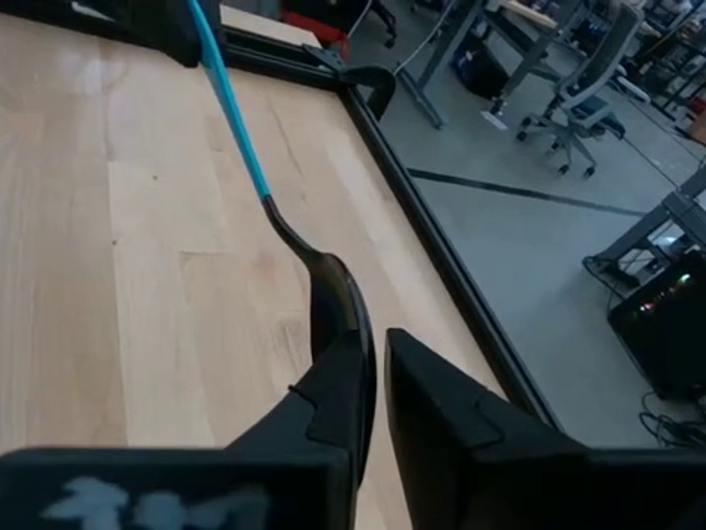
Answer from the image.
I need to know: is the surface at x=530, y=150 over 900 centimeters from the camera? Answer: no
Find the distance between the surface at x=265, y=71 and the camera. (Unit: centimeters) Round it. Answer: 60 centimeters
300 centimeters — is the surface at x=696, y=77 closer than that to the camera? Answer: no
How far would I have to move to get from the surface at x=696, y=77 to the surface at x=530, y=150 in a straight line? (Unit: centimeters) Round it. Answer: 223 centimeters
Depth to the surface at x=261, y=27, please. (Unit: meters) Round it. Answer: 0.66 meters
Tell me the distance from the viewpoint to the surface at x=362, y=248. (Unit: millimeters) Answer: 460 millimeters
